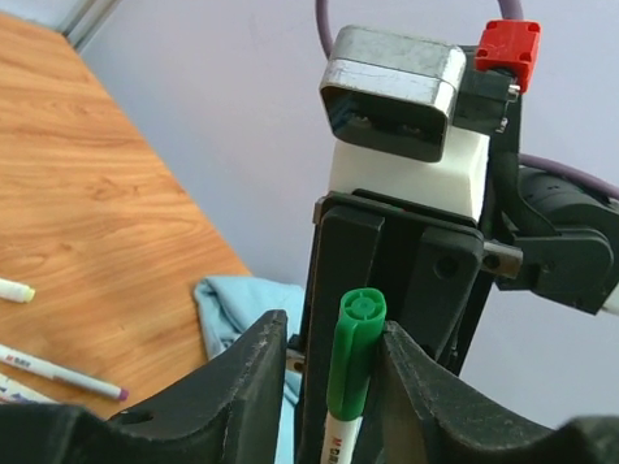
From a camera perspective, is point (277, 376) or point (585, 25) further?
point (585, 25)

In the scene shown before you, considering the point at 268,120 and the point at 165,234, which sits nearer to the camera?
the point at 165,234

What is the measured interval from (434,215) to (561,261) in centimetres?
9.7

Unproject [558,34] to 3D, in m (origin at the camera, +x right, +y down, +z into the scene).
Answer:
(0.301, -0.239, 0.612)

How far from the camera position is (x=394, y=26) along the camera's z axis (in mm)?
671

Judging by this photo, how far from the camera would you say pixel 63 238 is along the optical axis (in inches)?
18.20

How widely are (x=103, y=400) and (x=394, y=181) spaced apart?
296 millimetres

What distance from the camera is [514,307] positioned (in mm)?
669

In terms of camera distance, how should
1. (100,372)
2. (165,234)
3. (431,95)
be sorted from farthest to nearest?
1. (165,234)
2. (100,372)
3. (431,95)

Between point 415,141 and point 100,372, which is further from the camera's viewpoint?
point 100,372

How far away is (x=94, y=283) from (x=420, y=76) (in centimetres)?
38.4

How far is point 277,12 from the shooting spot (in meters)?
0.713

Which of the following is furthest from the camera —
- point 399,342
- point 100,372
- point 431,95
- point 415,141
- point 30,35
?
point 30,35

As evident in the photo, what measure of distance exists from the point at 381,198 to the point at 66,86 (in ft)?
1.944

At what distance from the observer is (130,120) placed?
0.795 meters

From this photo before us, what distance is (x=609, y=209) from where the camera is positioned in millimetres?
247

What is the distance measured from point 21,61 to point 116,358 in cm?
40.4

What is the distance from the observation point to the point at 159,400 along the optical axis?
0.271 feet

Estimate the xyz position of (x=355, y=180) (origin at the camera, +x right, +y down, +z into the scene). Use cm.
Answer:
(1.8, -2.0, 19.7)

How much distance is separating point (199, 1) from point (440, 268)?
2.271ft

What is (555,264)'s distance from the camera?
242 millimetres

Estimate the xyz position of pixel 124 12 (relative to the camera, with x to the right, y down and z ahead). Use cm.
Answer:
(-27.2, -32.3, 77.8)

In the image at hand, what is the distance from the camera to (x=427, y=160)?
18.3cm
